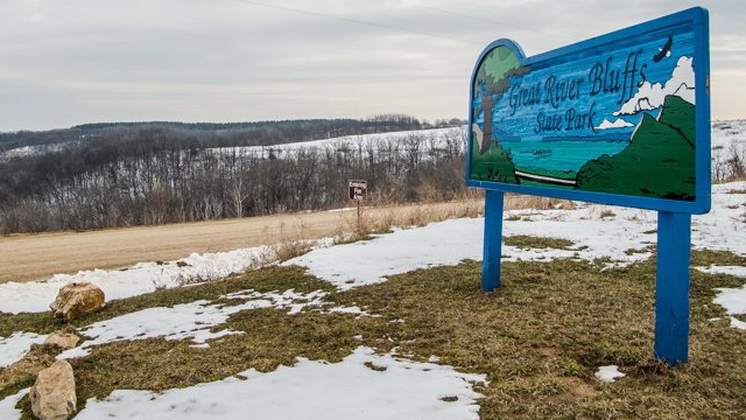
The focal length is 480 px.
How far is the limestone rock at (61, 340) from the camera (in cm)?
495.7
